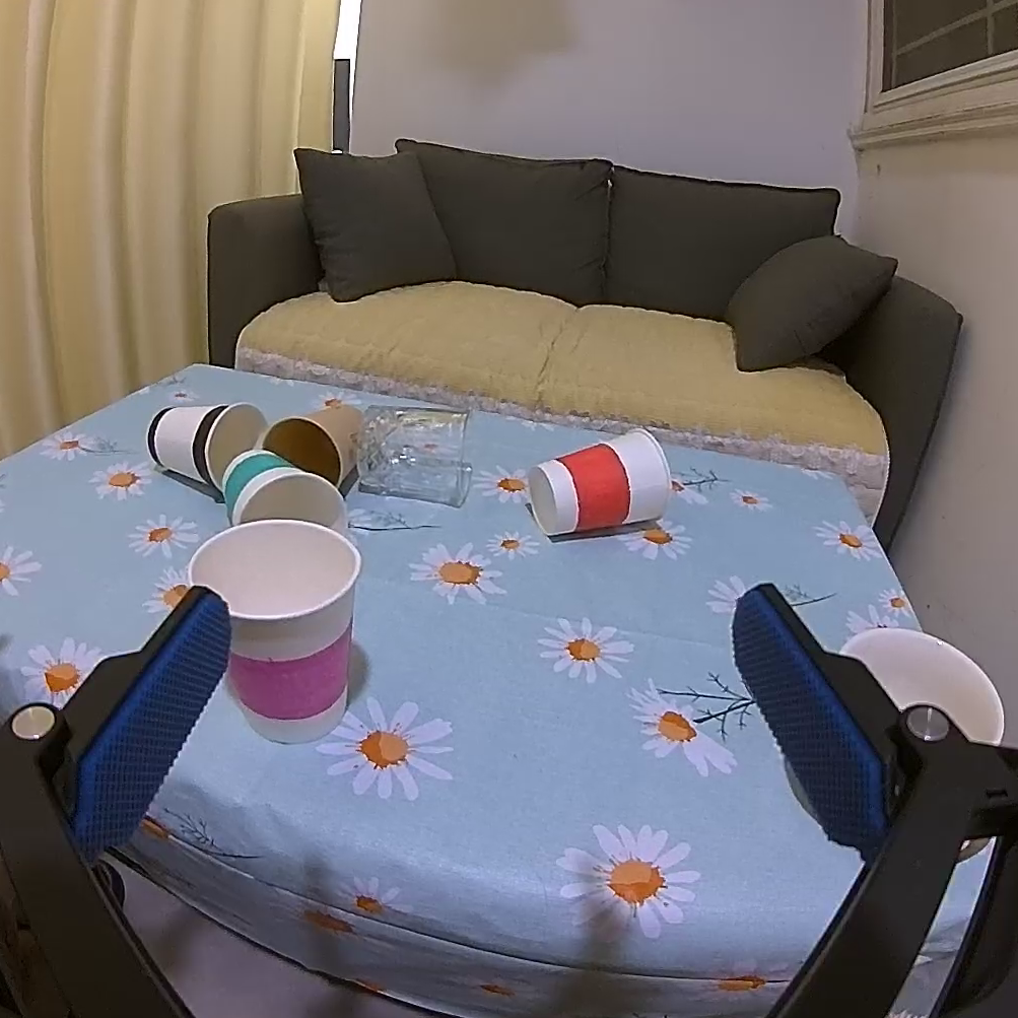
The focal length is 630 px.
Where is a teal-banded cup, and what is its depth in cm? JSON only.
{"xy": [261, 487], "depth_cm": 36.1}
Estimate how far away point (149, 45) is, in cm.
96.9
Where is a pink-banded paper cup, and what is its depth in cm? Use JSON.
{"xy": [283, 574], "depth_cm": 26.7}
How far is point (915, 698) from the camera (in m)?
0.228
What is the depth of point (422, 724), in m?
0.287
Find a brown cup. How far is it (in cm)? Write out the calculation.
Pixel: (323, 442)
Opposite edges: (286, 418), (357, 452)
Size in pixels = √((357 − 286)² + (452 − 418)²) = 79 px
True size ≈ 6.1 cm
Depth = focal length × true size / size in pixels = 630 × 6.1 / 79 = 48.6 cm
